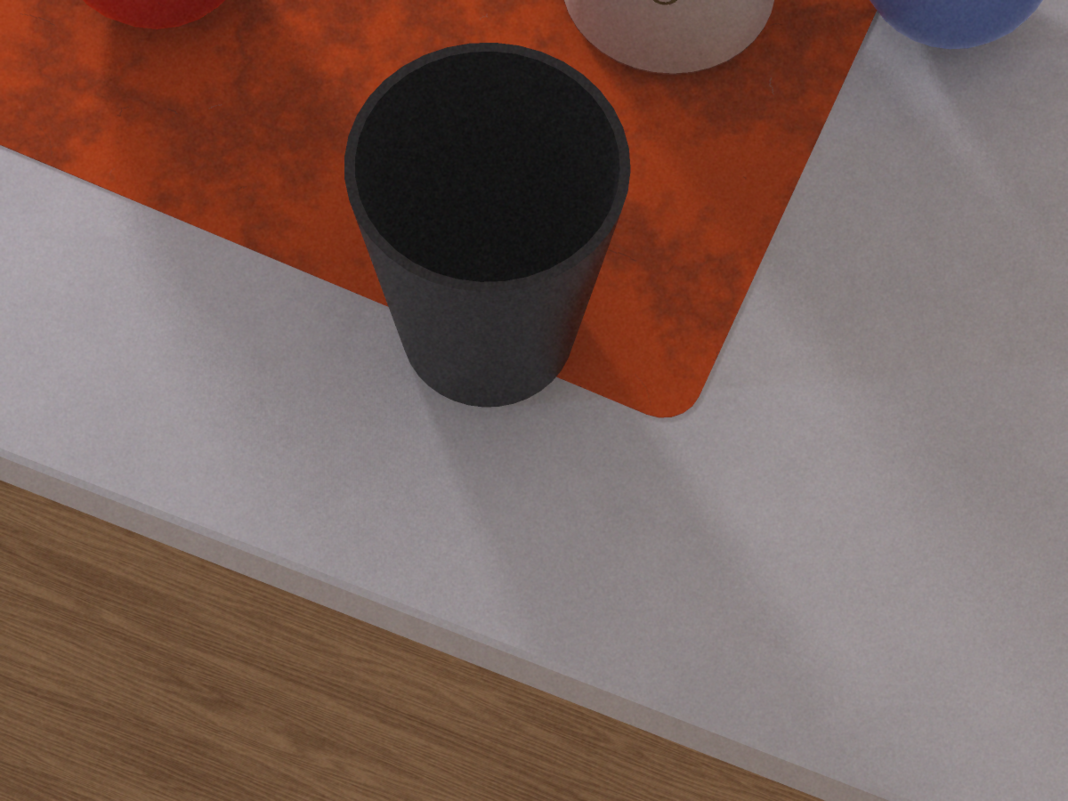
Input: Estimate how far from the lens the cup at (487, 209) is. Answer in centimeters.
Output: 68.5 centimetres
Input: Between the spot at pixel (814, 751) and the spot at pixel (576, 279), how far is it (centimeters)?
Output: 16.2 centimetres
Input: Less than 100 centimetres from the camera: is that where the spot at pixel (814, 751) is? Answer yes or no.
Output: Yes
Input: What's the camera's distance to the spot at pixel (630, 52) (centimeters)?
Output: 72.7 centimetres
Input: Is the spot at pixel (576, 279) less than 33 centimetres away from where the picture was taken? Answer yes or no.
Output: No
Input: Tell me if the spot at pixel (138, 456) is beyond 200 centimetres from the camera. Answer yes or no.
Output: No
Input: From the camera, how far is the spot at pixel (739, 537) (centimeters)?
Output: 67.3 centimetres
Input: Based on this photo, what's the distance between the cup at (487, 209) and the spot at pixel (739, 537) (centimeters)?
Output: 13.0 centimetres
